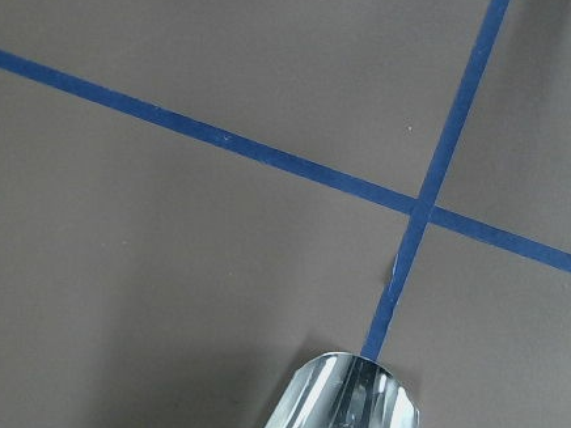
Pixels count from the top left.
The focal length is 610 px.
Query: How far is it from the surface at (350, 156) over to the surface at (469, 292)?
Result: 0.102 metres
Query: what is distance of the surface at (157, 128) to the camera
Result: 0.350 metres
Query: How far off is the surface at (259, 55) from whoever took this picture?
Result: 0.347 metres
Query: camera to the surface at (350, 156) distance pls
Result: 0.341 metres
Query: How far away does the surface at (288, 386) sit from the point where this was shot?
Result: 0.323 metres
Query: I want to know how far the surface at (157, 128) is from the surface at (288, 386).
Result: 0.161 metres
